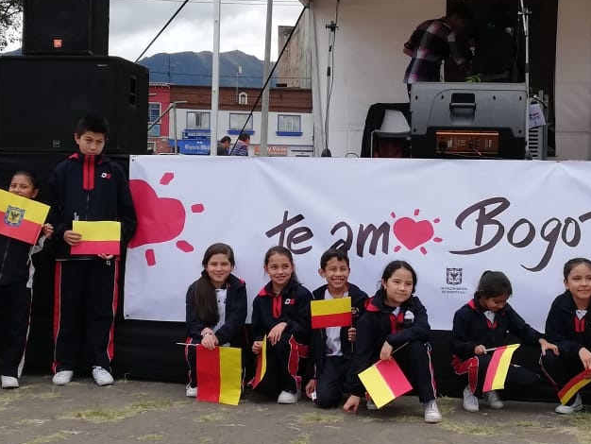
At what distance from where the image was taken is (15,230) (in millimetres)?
5299

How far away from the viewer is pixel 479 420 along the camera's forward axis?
4689mm

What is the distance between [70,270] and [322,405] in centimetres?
165

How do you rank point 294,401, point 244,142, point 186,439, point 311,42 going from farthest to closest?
point 244,142
point 311,42
point 294,401
point 186,439

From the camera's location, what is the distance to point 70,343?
220 inches

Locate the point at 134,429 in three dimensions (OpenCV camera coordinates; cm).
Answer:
(-73, 94, 449)

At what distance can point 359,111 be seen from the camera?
958 cm

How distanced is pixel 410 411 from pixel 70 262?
6.80ft

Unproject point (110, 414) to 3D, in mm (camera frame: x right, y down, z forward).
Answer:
(-887, 926, 4782)

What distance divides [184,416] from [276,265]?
0.89 metres

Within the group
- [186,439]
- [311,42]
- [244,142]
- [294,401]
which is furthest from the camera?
[244,142]

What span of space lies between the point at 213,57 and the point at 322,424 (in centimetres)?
253

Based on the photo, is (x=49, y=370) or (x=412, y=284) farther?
(x=49, y=370)

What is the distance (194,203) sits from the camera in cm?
556

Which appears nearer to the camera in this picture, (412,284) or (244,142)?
(412,284)

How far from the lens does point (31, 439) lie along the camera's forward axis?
4.31 meters

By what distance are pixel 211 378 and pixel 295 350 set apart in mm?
466

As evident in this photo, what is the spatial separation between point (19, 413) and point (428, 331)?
6.69 feet

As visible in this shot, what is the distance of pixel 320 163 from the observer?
5.34m

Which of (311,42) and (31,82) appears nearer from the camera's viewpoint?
(31,82)

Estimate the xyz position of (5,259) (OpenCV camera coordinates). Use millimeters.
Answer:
(-1554, 196, 5316)

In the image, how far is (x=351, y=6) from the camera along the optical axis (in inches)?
375

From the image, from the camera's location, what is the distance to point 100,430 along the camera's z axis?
14.7 feet
